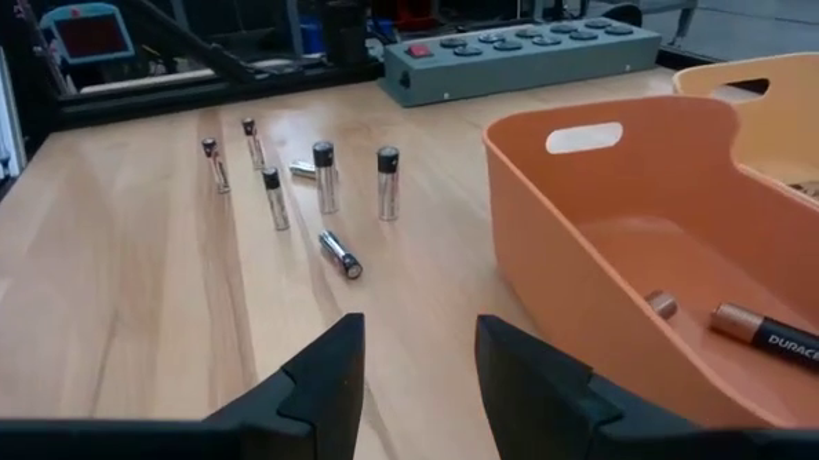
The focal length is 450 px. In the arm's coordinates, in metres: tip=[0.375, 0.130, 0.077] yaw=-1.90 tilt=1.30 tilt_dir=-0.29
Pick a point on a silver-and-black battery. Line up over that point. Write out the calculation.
Silver-and-black battery: at (345, 262)
Going straight down, the gripper lands: below the picture
Offset right in the picture ≈ -0.041 m
Offset up in the picture ≈ 0.127 m
Picture right, in the arm's axes = (cos(yaw), sin(yaw)) = (cos(-1.90), sin(-1.90)) = (-0.323, -0.946)
Picture up, in the arm's axes = (-sin(yaw), cos(yaw)) = (0.946, -0.323)
Move = offset right * picture right + offset up * picture up = -0.041 * (-0.323, -0.946) + 0.127 * (0.946, -0.323) = (0.133, -0.002) m
Goal = tip + move = (0.375, 0.130) + (0.133, -0.002) = (0.508, 0.128) m
Length of the move = sqrt(0.133^2 + (-0.002)^2) = 0.133 m
Already lined up (within 0.02 m)? 0.133 >= 0.02, so no
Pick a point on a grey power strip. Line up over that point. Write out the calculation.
Grey power strip: at (447, 68)
Going straight down, the gripper lands: below the picture
Offset right in the picture ≈ 0.052 m
Offset up in the picture ≈ 0.417 m
Picture right, in the arm's axes = (cos(yaw), sin(yaw)) = (cos(-1.90), sin(-1.90)) = (-0.323, -0.946)
Picture up, in the arm's axes = (-sin(yaw), cos(yaw)) = (0.946, -0.323)
Move = offset right * picture right + offset up * picture up = 0.052 * (-0.323, -0.946) + 0.417 * (0.946, -0.323) = (0.378, -0.184) m
Goal = tip + move = (0.375, 0.130) + (0.378, -0.184) = (0.753, -0.054) m
Length of the move = sqrt(0.378^2 + (-0.184)^2) = 0.420 m
Already lined up (within 0.02 m)? 0.420 >= 0.02, so no
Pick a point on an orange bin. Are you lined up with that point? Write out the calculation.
Orange bin: at (633, 218)
Going straight down, the gripper lands: below the picture
Offset right in the picture ≈ 0.136 m
Offset up in the picture ≈ 0.158 m
Picture right, in the arm's axes = (cos(yaw), sin(yaw)) = (cos(-1.90), sin(-1.90)) = (-0.323, -0.946)
Picture up, in the arm's axes = (-sin(yaw), cos(yaw)) = (0.946, -0.323)
Move = offset right * picture right + offset up * picture up = 0.136 * (-0.323, -0.946) + 0.158 * (0.946, -0.323) = (0.106, -0.180) m
Goal = tip + move = (0.375, 0.130) + (0.106, -0.180) = (0.481, -0.050) m
Length of the move = sqrt(0.106^2 + (-0.180)^2) = 0.209 m
Lined up (within 0.02 m)? 0.209 >= 0.02, so no
